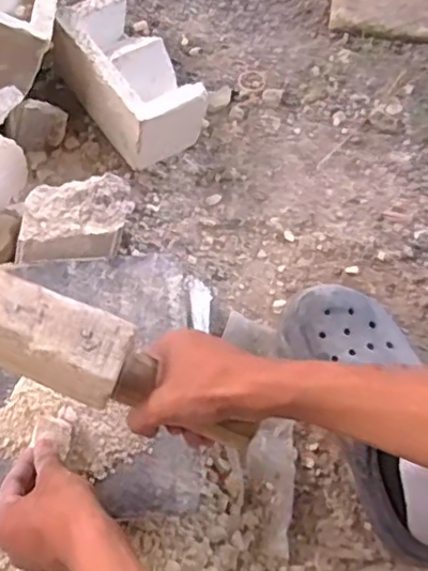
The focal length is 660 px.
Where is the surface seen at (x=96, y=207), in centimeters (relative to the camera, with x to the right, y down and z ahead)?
(-12.3, -8.2, 66.7)

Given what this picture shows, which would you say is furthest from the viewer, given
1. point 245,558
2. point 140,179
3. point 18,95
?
point 140,179

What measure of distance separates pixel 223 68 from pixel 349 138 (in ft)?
0.631

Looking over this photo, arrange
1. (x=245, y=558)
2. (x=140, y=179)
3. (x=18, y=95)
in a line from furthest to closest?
(x=140, y=179), (x=18, y=95), (x=245, y=558)

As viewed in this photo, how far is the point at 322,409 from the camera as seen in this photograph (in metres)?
0.448

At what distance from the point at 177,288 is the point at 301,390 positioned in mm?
238

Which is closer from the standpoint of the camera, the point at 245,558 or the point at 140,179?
the point at 245,558

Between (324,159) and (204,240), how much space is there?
192 millimetres

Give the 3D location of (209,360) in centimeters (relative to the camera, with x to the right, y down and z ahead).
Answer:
(-0.5, 5.3, 48.8)

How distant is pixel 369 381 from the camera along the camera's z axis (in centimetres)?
43.7

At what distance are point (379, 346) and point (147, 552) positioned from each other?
28.9 centimetres

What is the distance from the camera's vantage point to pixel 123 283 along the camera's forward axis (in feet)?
2.141

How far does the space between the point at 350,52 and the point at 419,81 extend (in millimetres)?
99

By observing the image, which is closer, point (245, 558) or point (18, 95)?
point (245, 558)

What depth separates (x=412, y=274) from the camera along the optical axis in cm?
76.6

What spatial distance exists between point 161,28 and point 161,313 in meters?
0.454

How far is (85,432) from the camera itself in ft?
1.935

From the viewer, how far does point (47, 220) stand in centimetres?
66.4

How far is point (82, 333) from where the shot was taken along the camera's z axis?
0.473m

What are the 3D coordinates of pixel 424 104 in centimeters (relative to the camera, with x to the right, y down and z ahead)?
(27.3, -24.1, 87.6)

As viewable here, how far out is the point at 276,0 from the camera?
3.085ft

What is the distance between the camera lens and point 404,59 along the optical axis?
889 mm
